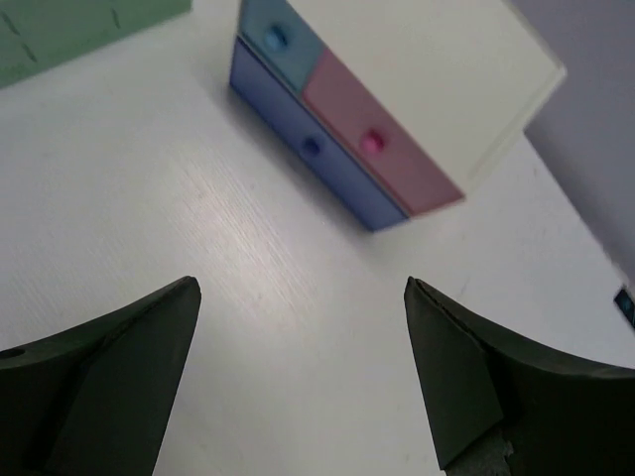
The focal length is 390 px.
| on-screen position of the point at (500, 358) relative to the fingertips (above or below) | below |
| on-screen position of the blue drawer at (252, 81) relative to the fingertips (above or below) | above |
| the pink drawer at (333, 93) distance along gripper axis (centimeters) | 21 |
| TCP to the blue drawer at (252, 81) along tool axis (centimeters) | 28 |
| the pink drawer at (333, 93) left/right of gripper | right |
